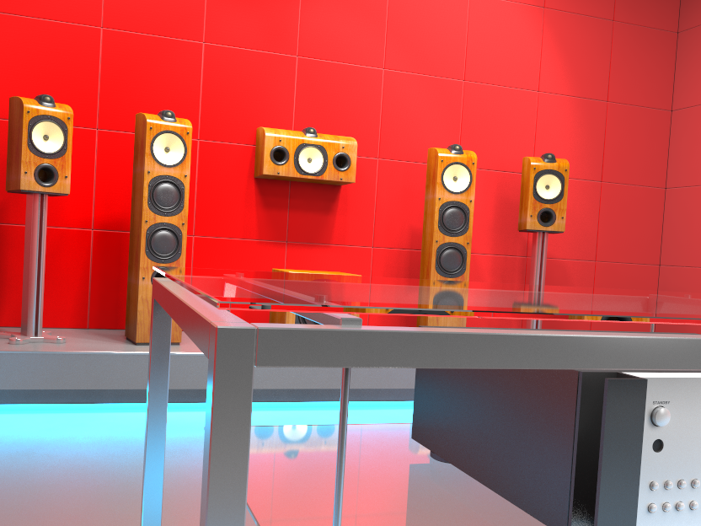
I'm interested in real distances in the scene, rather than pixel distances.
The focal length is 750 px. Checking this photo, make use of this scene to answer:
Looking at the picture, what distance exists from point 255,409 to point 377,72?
2.02 meters

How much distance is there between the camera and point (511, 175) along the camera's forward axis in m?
4.50

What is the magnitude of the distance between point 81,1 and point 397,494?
11.7ft

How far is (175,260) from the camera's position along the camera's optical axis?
3.35m

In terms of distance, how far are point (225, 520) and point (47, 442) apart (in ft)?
7.75

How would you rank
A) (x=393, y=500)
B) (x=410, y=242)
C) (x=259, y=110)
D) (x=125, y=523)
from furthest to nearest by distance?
(x=410, y=242) > (x=259, y=110) > (x=125, y=523) > (x=393, y=500)

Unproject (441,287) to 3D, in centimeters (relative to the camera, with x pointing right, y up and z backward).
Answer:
(10, -3, -83)

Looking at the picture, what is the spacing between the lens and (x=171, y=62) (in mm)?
3841

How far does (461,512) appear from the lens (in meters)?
0.71

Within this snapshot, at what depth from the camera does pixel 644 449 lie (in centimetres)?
61

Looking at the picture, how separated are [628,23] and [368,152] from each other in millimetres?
1938

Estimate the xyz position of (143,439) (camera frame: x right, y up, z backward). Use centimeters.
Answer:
(-75, -64, -268)

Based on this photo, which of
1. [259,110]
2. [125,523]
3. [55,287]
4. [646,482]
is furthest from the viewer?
[259,110]

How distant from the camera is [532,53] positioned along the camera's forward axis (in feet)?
14.8

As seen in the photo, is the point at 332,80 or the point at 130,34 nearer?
the point at 130,34

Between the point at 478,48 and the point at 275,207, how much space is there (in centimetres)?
154

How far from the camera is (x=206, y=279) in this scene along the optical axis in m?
0.70

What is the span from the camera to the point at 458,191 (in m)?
4.04

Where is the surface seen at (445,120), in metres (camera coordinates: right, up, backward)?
(0.55, 0.83, -4.35)

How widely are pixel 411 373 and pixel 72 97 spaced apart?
2131 mm

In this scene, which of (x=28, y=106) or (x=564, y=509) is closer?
(x=564, y=509)

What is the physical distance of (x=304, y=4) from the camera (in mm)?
4055
